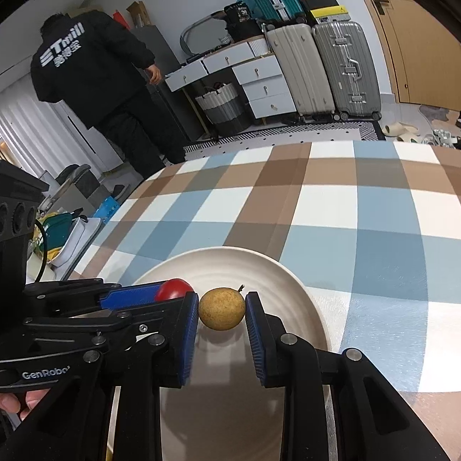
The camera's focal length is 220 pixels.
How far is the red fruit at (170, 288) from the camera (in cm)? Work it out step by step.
Actual size ≈ 2.5 cm
Opposite edges: (156, 292), (190, 285)
Size in the image = sqrt((190 - 156)^2 + (292 - 285)^2) = 35 px
Depth = focal length * actual size / size in the image = 220 * 2.5 / 35 = 15.7 cm
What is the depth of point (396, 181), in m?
0.178
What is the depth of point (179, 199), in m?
0.339
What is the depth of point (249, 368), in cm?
13.2
